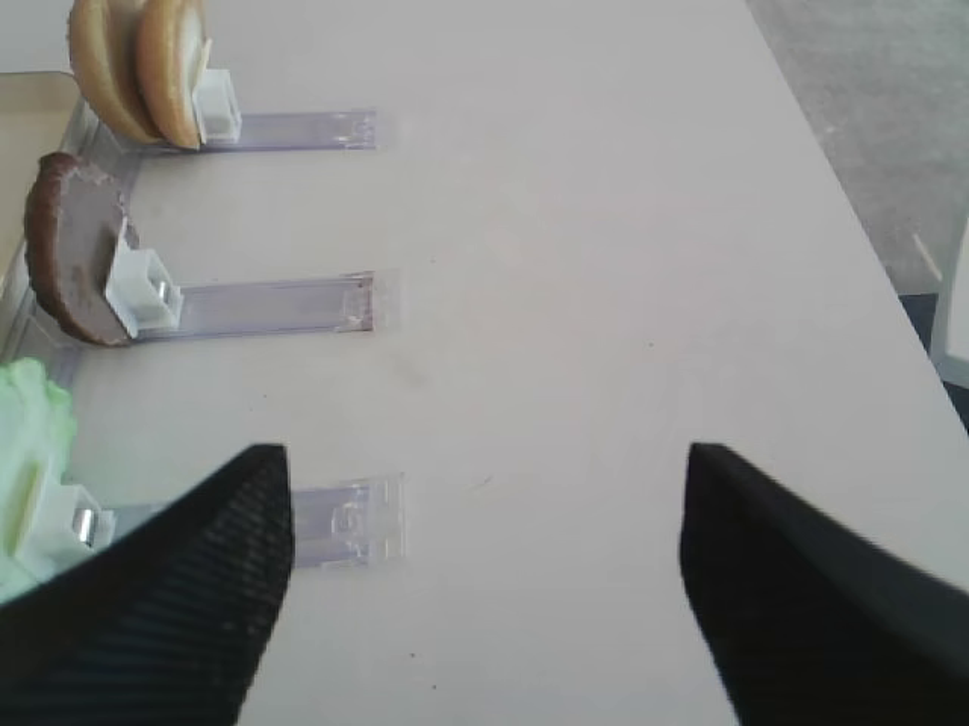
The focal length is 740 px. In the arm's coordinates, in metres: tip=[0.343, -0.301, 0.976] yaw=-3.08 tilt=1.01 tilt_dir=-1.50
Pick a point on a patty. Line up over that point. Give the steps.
Patty: pixel (76, 250)
Going straight down, the gripper lands at: (489, 701)
Offset right in the image ≈ -0.163 m
Offset up in the image ≈ 0.149 m
Image right, in the arm's axes = (cos(yaw), sin(yaw)) = (cos(-3.08), sin(-3.08)) = (-0.998, -0.062)
Image up, in the arm's axes = (-sin(yaw), cos(yaw)) = (0.062, -0.998)
Move = offset right × image right + offset up × image up = -0.163 × (-0.998, -0.062) + 0.149 × (0.062, -0.998) = (0.172, -0.139) m
New position = tip + move = (0.343, -0.301) + (0.172, -0.139) = (0.515, -0.440) m
Distance to move = √(0.172² + (-0.139)²) = 0.221 m
Already lined up (within 0.02 m)? 0.221 ≥ 0.02, so no
